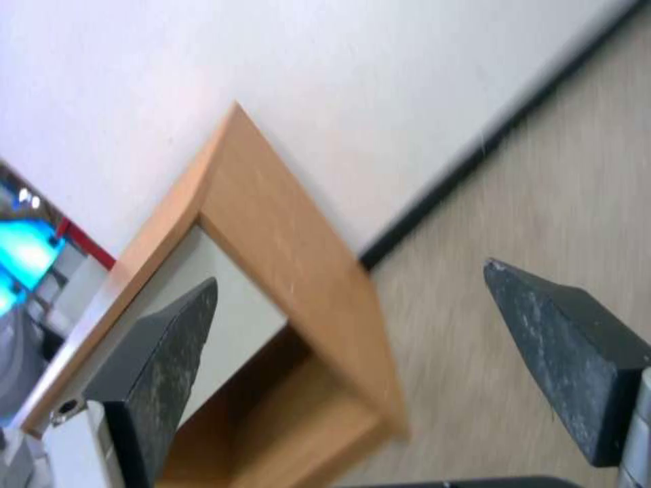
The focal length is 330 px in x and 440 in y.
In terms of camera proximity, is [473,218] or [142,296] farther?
[473,218]

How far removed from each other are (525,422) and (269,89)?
2.045 feet

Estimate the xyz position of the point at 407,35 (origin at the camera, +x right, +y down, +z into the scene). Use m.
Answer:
(0.165, -0.322, 0.672)

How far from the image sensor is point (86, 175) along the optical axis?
69.7 centimetres

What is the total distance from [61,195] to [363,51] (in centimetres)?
68.5

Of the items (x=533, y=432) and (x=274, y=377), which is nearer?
(x=533, y=432)

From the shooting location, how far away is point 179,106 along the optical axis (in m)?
0.666

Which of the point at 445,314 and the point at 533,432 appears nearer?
the point at 533,432

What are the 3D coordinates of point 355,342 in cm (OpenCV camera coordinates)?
(4.8, 12.0, 54.7)

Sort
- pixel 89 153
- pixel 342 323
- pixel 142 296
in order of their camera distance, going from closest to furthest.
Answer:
1. pixel 142 296
2. pixel 342 323
3. pixel 89 153

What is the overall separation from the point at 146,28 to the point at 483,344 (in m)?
0.741

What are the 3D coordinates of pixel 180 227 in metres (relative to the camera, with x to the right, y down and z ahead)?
(-0.157, -0.015, 0.356)

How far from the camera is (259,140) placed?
63.0 centimetres

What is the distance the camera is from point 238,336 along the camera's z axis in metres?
0.456

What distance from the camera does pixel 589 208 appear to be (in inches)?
22.26

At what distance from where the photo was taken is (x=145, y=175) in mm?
711

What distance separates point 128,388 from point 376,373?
20.31 inches

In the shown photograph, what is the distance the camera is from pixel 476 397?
52.9 centimetres

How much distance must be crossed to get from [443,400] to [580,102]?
1.832 feet

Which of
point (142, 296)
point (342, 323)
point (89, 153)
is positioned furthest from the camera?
point (89, 153)

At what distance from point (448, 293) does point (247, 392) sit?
20.47 inches

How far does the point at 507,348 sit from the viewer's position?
535mm

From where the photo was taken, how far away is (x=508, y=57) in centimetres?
71.7
